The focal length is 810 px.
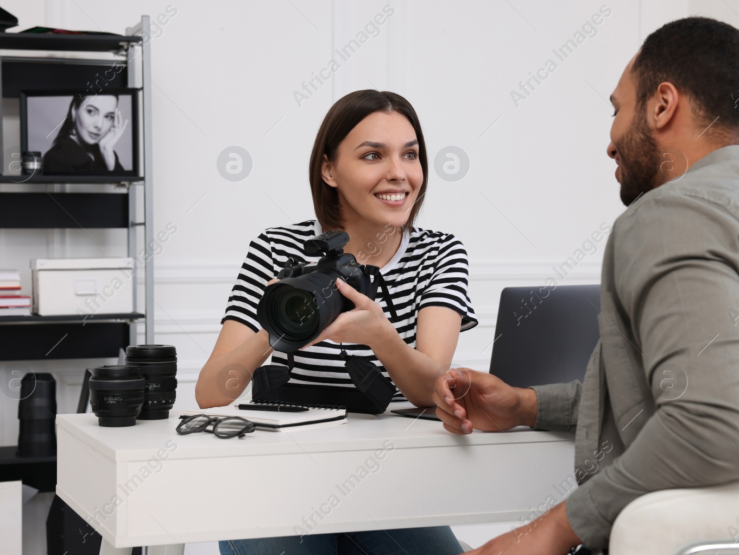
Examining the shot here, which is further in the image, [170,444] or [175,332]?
[175,332]

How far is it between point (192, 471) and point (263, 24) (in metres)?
2.28

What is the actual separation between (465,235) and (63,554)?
1.82 m

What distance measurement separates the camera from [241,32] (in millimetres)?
2929

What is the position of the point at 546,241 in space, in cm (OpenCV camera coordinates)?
(72, -15, 332)

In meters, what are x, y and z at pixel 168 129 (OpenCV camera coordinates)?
(-0.72, -0.53, 2.86)

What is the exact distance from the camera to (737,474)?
0.85 meters

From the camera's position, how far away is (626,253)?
90 cm

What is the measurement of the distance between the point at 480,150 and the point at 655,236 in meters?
2.40

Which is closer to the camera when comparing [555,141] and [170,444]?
[170,444]

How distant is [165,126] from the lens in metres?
2.86

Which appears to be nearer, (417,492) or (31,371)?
(417,492)

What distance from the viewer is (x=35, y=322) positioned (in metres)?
2.49

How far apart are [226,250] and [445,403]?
1.90 m

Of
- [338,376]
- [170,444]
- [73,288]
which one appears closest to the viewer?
[170,444]

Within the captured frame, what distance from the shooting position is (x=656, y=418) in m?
0.87

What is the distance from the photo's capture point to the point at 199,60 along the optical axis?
9.47 ft

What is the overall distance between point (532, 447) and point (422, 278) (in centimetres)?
56

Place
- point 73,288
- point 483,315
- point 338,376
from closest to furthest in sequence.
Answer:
point 338,376 → point 73,288 → point 483,315

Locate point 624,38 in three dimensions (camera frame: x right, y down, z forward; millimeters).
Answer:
(1065, -995, 3409)

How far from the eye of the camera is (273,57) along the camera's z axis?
2.96 metres

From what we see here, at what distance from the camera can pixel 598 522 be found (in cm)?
92

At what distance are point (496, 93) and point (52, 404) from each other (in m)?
2.01
